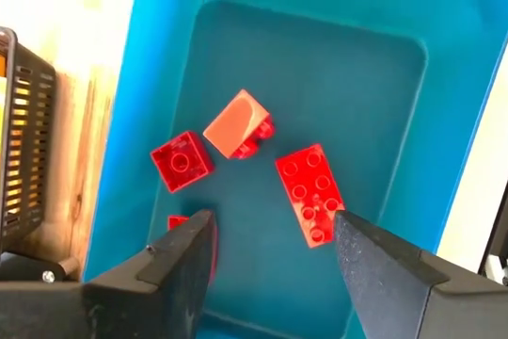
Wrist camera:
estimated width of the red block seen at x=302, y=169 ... 0.031 m
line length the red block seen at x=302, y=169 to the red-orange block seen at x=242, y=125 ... 0.058 m
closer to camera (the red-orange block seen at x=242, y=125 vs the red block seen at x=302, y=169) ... the red-orange block
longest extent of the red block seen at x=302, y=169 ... 0.061 m
